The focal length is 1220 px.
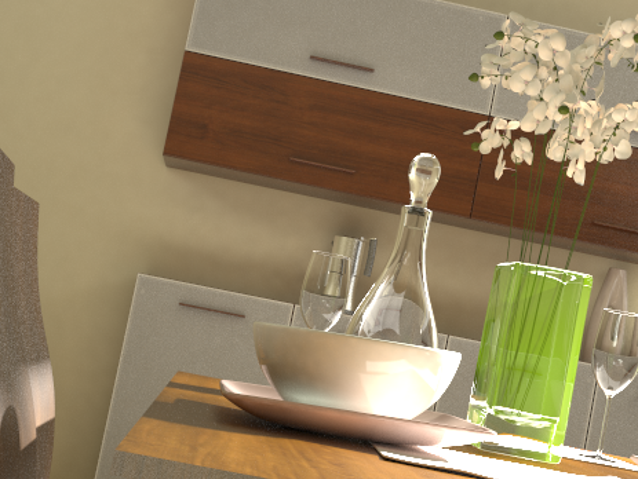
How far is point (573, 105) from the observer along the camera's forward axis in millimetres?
1607

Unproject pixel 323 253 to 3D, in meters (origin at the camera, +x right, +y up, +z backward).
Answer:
(0.01, -0.02, -1.92)

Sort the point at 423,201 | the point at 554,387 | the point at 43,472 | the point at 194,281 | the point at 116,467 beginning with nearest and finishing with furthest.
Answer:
the point at 116,467 < the point at 554,387 < the point at 43,472 < the point at 423,201 < the point at 194,281

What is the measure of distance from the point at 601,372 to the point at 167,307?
107 inches

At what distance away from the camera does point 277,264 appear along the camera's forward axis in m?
4.81

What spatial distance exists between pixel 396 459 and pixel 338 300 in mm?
799

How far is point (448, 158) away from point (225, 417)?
3364 mm

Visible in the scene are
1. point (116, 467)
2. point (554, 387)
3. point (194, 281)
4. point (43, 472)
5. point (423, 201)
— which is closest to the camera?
point (116, 467)

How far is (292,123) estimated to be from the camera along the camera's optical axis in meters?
4.50

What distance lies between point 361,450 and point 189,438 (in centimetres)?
27

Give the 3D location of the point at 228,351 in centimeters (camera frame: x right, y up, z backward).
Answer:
(-33, -41, -443)

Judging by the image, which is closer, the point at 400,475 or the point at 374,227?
the point at 400,475

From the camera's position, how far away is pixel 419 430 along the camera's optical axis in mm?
1218

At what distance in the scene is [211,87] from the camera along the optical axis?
4.49 meters

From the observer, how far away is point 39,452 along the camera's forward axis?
1.76m

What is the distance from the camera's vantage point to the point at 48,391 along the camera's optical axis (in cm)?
185

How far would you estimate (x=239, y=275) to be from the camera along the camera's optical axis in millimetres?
4789

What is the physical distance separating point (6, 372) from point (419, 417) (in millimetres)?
525

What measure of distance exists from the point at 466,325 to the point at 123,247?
139 centimetres

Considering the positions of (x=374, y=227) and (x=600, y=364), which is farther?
(x=374, y=227)

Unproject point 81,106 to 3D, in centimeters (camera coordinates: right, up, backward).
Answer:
(-93, 52, -478)

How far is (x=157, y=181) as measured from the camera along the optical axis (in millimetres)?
4789

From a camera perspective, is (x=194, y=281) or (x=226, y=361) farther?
(x=194, y=281)
